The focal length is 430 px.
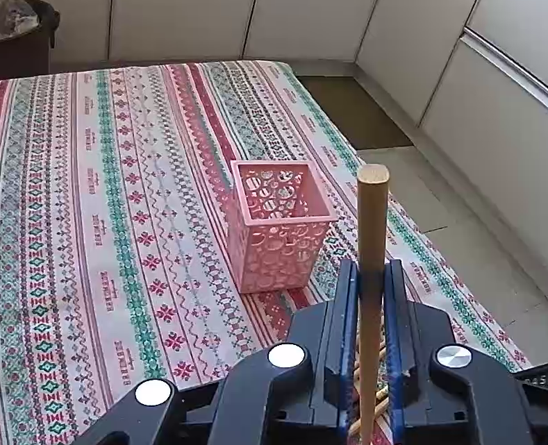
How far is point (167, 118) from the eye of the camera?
54.7 centimetres

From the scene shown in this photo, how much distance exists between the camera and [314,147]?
573 mm

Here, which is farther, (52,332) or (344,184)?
(344,184)

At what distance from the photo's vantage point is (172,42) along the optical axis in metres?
1.080

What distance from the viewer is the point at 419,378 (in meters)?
0.075

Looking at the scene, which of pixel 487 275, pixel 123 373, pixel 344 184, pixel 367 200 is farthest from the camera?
pixel 487 275

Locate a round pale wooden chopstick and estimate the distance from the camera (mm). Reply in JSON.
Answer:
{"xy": [371, 214], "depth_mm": 100}

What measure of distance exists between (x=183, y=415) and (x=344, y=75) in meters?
1.445

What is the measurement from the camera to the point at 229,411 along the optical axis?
0.227 ft

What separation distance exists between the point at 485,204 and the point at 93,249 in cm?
91.0

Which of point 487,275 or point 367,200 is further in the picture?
point 487,275

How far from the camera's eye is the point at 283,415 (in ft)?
0.242

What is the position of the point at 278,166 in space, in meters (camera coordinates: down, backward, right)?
(-0.050, -0.382, 0.003)

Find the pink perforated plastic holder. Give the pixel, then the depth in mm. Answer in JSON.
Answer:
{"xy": [280, 225], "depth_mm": 335}

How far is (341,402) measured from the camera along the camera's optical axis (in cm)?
7.5

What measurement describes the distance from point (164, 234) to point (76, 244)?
3.62 inches

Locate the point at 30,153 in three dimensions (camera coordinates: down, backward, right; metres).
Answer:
(-0.069, -0.451, -0.297)

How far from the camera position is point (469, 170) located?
0.982m

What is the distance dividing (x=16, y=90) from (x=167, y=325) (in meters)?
0.411
